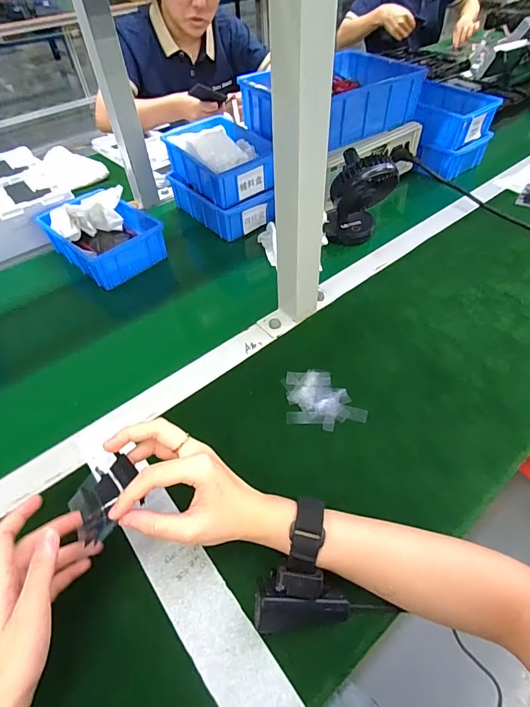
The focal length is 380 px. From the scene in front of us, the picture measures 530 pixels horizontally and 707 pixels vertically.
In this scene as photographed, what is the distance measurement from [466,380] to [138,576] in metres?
0.405

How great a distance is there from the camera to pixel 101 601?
12.70 inches

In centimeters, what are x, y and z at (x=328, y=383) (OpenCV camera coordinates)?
(7.6, 3.6, 46.2)

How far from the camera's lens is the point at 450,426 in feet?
1.378

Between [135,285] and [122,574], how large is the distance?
0.448 metres

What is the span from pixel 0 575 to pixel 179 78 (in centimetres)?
122.7

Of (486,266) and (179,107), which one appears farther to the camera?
(179,107)

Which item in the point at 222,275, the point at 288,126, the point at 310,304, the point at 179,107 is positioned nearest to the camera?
the point at 288,126

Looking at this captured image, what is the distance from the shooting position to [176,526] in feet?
0.921

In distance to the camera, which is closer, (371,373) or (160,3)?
(371,373)

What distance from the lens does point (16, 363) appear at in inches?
22.61

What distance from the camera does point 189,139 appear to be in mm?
666

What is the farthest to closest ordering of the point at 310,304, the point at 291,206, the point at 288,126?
the point at 310,304 → the point at 291,206 → the point at 288,126

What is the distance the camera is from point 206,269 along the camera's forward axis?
721mm

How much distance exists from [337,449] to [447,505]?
11.4 centimetres

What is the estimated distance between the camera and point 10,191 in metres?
0.698

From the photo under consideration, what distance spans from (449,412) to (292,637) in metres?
0.275

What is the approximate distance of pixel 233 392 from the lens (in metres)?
0.459

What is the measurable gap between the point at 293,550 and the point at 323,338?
27.6cm

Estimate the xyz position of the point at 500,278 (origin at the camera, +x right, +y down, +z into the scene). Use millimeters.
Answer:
(351, -112, 573)

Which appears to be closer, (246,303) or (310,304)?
(310,304)

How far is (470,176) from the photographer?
849 millimetres

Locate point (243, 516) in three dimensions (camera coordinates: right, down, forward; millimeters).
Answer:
(-17, 127, 300)
